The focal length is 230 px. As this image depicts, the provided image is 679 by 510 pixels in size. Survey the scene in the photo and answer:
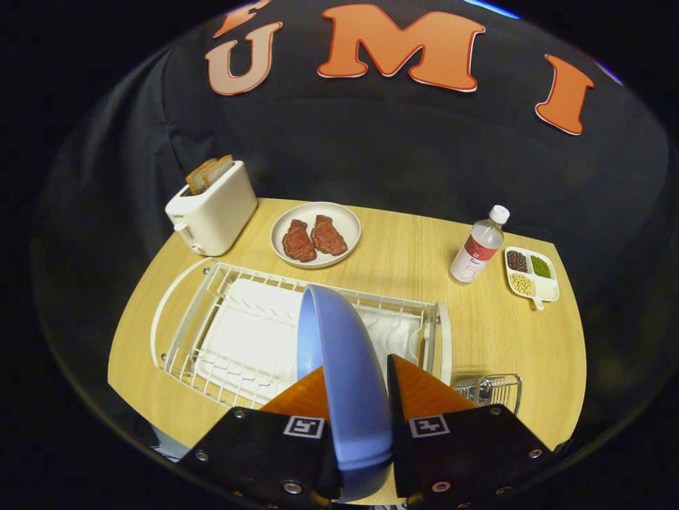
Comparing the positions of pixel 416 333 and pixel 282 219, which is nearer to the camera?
pixel 416 333

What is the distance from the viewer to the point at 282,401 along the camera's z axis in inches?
3.20

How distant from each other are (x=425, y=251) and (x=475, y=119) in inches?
14.01

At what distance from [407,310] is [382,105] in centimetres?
47.7

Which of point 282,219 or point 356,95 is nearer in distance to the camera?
point 356,95

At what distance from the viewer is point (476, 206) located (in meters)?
0.52

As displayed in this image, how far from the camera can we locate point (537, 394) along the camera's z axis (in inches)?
8.70

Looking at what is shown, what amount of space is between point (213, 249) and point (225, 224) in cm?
6.9

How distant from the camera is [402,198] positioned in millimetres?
588

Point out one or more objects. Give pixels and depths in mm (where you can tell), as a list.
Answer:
- small wire basket (491,389)
- white toaster (213,209): 412 mm
- wooden table (402,261): 448 mm
- blue plate (342,368)
- white wire dish rack (218,333)
- water bottle (478,246)

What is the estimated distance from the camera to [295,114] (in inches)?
18.26

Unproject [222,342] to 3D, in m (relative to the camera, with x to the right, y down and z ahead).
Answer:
(-0.215, 0.173, 0.350)

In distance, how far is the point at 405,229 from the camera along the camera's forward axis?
0.51 m

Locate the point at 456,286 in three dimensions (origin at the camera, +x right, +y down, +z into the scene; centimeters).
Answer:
(22.3, 6.8, 40.0)

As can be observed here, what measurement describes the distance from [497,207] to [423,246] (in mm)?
211

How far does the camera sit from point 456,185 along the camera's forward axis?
1.631 ft

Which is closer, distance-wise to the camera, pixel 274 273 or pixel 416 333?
pixel 416 333

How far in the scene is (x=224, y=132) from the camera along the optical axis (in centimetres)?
55.1
